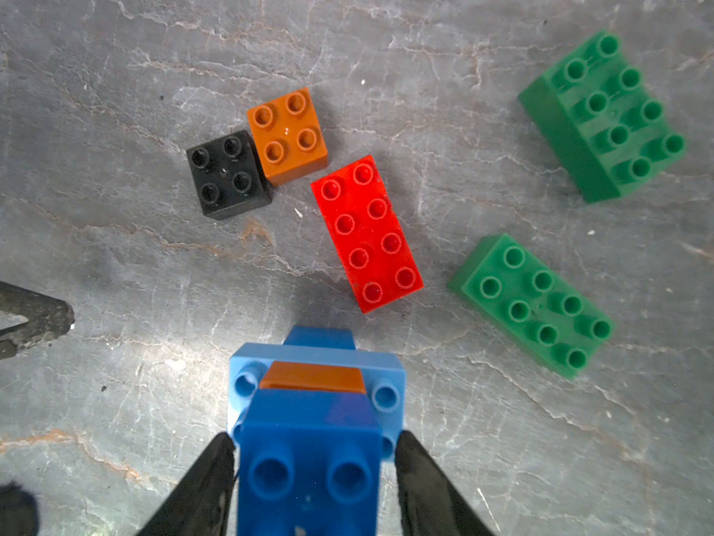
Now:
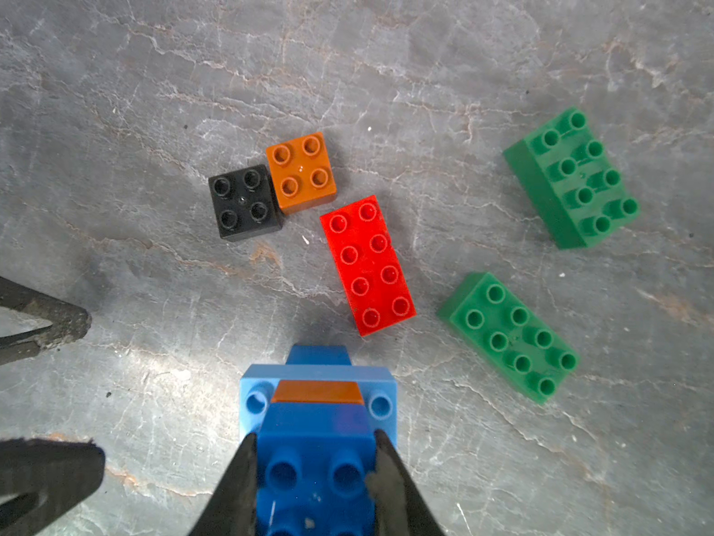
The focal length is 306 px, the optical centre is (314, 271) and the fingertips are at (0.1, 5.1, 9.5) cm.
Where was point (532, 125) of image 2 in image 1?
[552, 61]
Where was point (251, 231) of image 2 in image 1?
[237, 206]
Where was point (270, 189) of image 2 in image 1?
[253, 158]
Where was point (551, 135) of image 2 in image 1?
[576, 66]
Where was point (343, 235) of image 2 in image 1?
[337, 202]
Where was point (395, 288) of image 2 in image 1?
[398, 258]
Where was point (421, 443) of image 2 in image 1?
[436, 426]
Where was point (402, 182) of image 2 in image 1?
[403, 139]
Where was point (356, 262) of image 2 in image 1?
[352, 232]
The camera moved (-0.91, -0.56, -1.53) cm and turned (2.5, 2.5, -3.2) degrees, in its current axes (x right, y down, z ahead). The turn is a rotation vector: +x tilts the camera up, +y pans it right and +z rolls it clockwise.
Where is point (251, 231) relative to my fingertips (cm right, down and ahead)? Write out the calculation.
Match in image 1: (237, 206)
Lens distortion: small
With the camera's turn undone = (237, 206) rotated by (-2.5, -2.5, 3.2) degrees = (227, 215)
Shift in x = 227 - 251 = -24 px
Pixels from centre = 227 - 314 = -87 px
Depth = (focal length * move right - pixels from centre * move ahead) / shift = (306 * (-0.91) - (-87) * (-1.53)) / (-24) = (-278.46 - 133.11) / (-24) = -411.57 / (-24) = 17.1 cm
Right of the camera = (x - centre x) * depth / focal length = (251 - 314) * 17.1 / 306 = -3.5 cm
Down from the camera = (y - centre y) * depth / focal length = (231 - 271) * 17.1 / 306 = -2.2 cm
Offset = (right, down, depth) - fingertips = (-3.5, -2.2, 17.1) - (0.1, 5.1, 9.5) = (-3.6, -7.3, 7.6) cm
Would closing now pinch that exact spot? no
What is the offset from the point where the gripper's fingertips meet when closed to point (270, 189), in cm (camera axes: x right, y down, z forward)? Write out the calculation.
Match in image 1: (253, 158)
Lens distortion: small
With the camera's turn undone = (253, 158) rotated by (-2.5, -2.5, 3.2) degrees = (246, 168)
Shift in x = 246 - 270 = -24 px
Pixels from centre = 246 - 314 = -68 px
Depth = (focal length * move right - pixels from centre * move ahead) / shift = (306 * (-0.91) - (-68) * (-1.53)) / (-24) = (-278.46 - 104.04) / (-24) = -382.5 / (-24) = 15.9 cm
Right of the camera ≈ -2.3 cm
Down from the camera ≈ -4.0 cm
Offset = (right, down, depth) - fingertips = (-2.3, -4.0, 15.9) - (0.1, 5.1, 9.5) = (-2.4, -9.1, 6.4) cm
Would closing now pinch that exact spot? no
